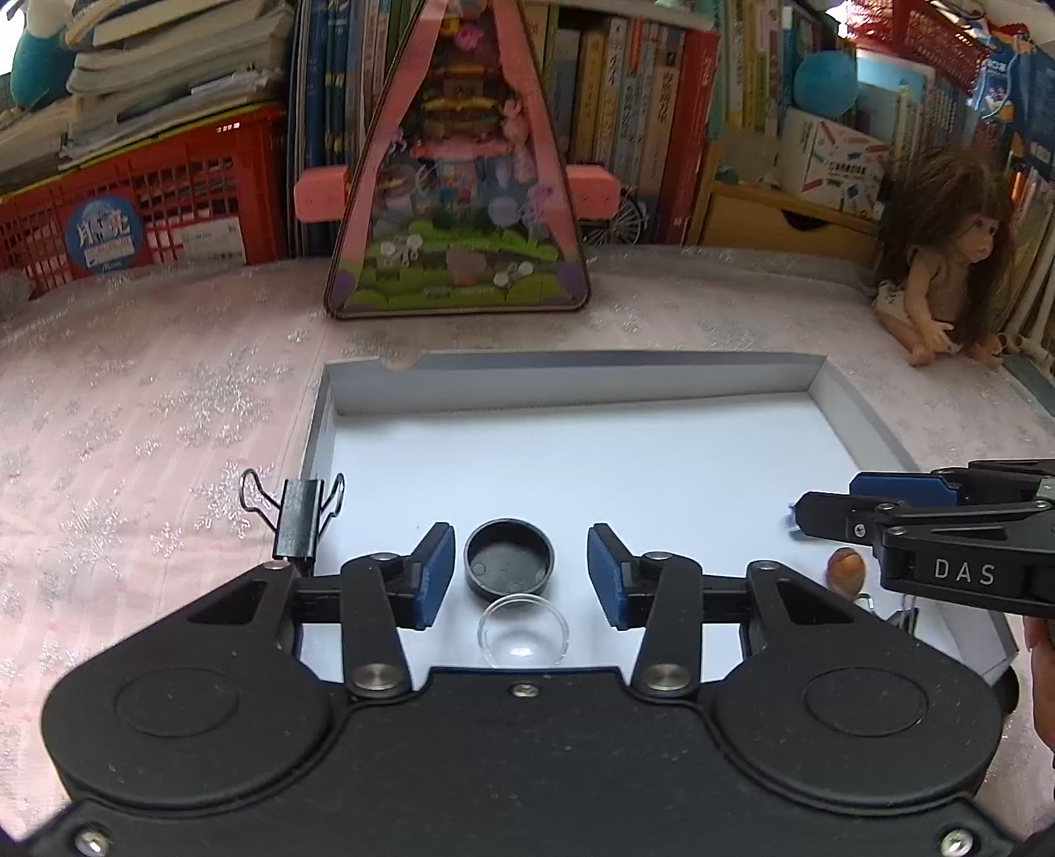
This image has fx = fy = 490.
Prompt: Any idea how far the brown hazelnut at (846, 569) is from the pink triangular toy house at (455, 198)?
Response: approximately 30.7cm

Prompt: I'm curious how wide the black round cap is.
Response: approximately 3.4cm

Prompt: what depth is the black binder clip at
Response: approximately 15.6cm

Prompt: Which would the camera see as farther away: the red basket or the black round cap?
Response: the red basket

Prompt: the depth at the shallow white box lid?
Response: approximately 26.4cm

